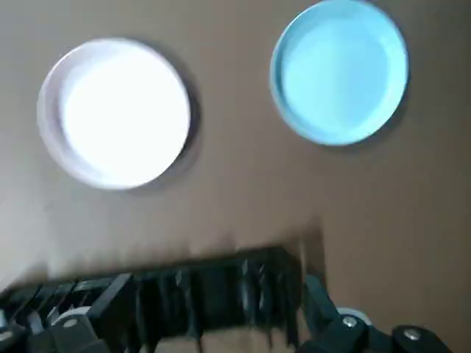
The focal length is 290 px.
I need the approach-axis distance from the fingertips to the light blue plate at column 339, row 70.
Answer: 254mm
How far must the end effector move forward until its tips are level with the white plate at column 115, row 114?
Answer: 236mm
you need to point at the white plate at column 115, row 114 - up or down in your camera picture?
Answer: Up
What vertical offset, in the gripper frame, lies between the light blue plate at column 339, row 70 and the gripper's approach axis?
Answer: 174mm up
